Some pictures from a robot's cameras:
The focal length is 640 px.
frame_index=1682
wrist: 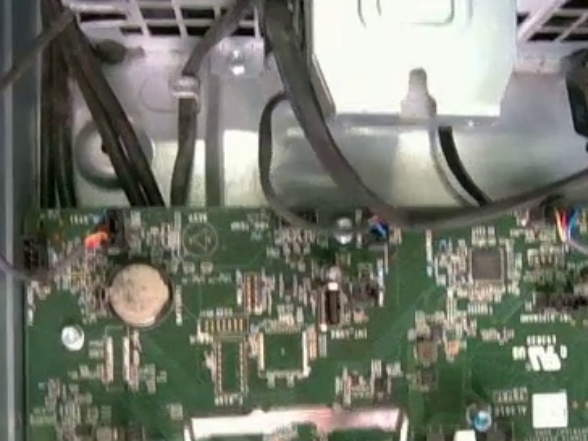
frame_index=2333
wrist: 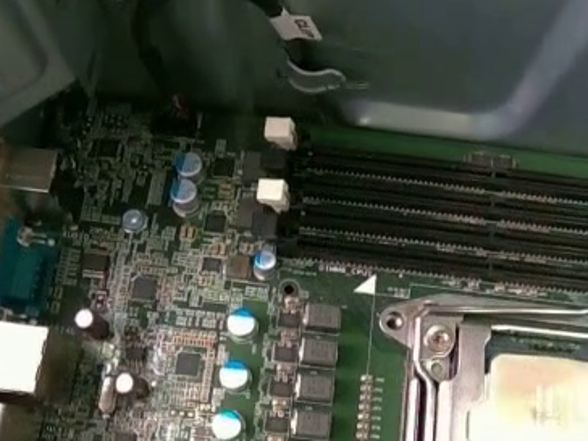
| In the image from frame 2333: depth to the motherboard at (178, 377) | 182 mm |
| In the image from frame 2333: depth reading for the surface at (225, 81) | 201 mm |
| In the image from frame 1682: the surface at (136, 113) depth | 248 mm |
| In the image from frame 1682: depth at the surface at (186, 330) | 221 mm |
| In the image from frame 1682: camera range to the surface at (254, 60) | 248 mm |
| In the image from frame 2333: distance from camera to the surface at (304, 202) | 197 mm |
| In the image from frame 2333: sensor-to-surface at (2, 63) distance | 139 mm |
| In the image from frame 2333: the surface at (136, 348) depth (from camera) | 184 mm |
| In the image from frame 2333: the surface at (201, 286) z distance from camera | 192 mm |
